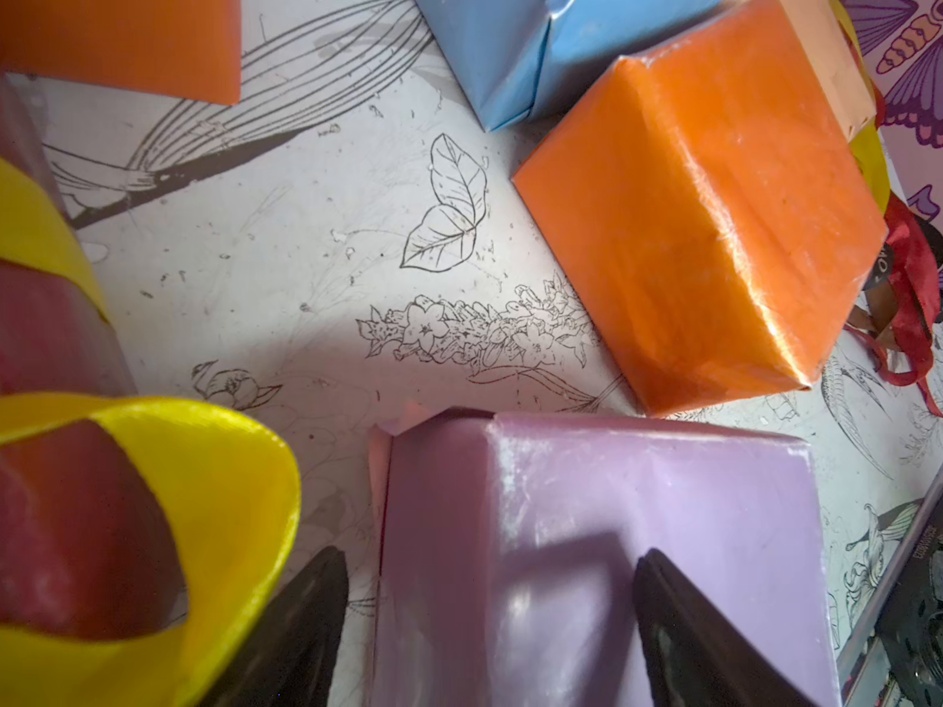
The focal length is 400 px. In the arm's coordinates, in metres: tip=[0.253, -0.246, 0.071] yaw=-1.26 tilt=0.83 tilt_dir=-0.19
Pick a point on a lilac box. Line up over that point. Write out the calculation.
Lilac box: pixel (588, 489)
Spot straight below the gripper: (493, 571)
Error right in the picture ≈ 0.016 m
Error up in the picture ≈ 0.018 m
Picture right, in the arm's axes = (cos(yaw), sin(yaw)) = (cos(-1.26), sin(-1.26)) = (0.306, -0.952)
Picture up, in the arm's axes = (-sin(yaw), cos(yaw)) = (0.952, 0.306)
Move = error right × picture right + error up × picture up = 0.016 × (0.306, -0.952) + 0.018 × (0.952, 0.306) = (0.022, -0.010) m
New position = tip + move = (0.253, -0.246) + (0.022, -0.010) = (0.275, -0.256) m
Distance to move = √(0.022² + (-0.010)²) = 0.024 m
Already lined up (within 0.02 m)? 0.024 ≥ 0.02, so no
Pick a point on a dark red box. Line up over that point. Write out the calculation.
Dark red box: pixel (49, 525)
Spot straight below the gripper: (493, 571)
Error right in the picture ≈ -0.076 m
Error up in the picture ≈ 0.017 m
Picture right, in the arm's axes = (cos(yaw), sin(yaw)) = (cos(-1.26), sin(-1.26)) = (0.306, -0.952)
Picture up, in the arm's axes = (-sin(yaw), cos(yaw)) = (0.952, 0.306)
Move = error right × picture right + error up × picture up = -0.076 × (0.306, -0.952) + 0.017 × (0.952, 0.306) = (-0.007, 0.078) m
New position = tip + move = (0.253, -0.246) + (-0.007, 0.078) = (0.246, -0.168) m
Distance to move = √((-0.007)² + 0.078²) = 0.078 m
Already lined up (within 0.02 m)? 0.078 ≥ 0.02, so no
